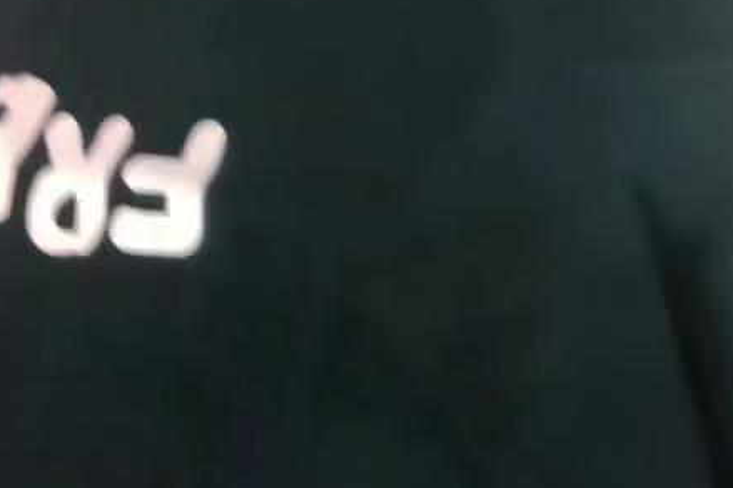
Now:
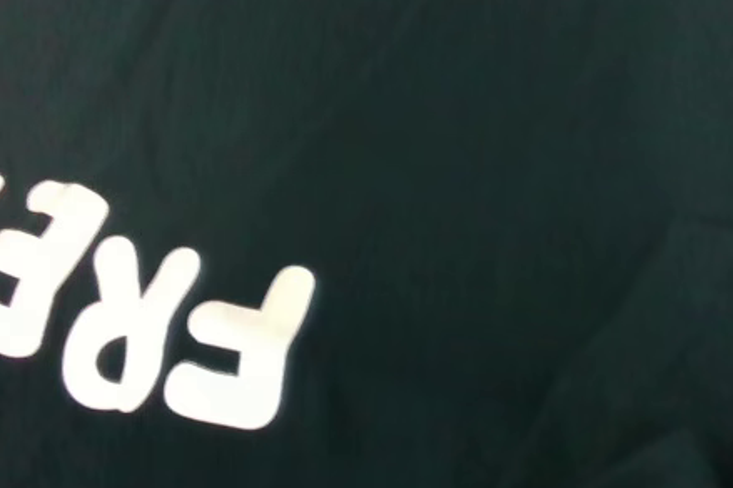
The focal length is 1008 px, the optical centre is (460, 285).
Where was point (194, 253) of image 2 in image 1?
[122, 118]
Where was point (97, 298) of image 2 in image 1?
[49, 165]
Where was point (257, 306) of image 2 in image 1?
[177, 155]
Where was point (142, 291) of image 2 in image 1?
[84, 155]
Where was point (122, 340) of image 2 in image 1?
[72, 197]
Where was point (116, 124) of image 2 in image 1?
[53, 20]
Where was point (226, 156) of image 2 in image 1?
[144, 35]
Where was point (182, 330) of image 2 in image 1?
[118, 182]
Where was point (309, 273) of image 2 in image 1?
[216, 123]
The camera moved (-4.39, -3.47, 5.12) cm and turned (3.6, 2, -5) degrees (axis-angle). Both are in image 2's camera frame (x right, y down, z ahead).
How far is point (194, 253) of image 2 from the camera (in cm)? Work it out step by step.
Match in image 1: (122, 118)
Lens distortion: small
With the camera's turn undone = (122, 118) rotated by (-3.6, -2, 5) degrees = (99, 150)
Parallax in y = 150 − 253 = -103 px
Pixels from centre = 150 − 285 = -135 px
Depth = (focal length × move down − pixels from centre × move ahead) / parallax = (1008 × (-3.47) − (-135) × 5.12) / (-103) = (-3497.76 − (-691.2)) / (-103) = -2806.56 / (-103) = 27.2 cm
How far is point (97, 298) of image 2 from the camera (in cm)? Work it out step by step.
Match in image 1: (49, 165)
Lens distortion: small
With the camera's turn undone = (49, 165) rotated by (-3.6, -2, 5) degrees = (20, 190)
Parallax in y = 190 − 298 = -108 px
Pixels from centre = 190 − 285 = -95 px
Depth = (focal length × move down − pixels from centre × move ahead) / parallax = (1008 × (-3.47) − (-95) × 5.12) / (-108) = (-3497.76 − (-486.4)) / (-108) = -3011.36 / (-108) = 27.9 cm
